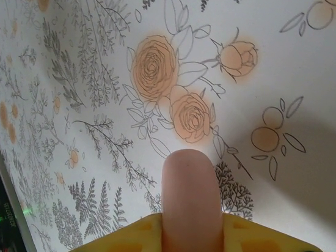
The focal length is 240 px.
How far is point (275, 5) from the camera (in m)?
0.098
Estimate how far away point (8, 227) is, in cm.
36.6
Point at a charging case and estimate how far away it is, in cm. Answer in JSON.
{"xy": [192, 214], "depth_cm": 7.7}
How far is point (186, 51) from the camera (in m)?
0.128
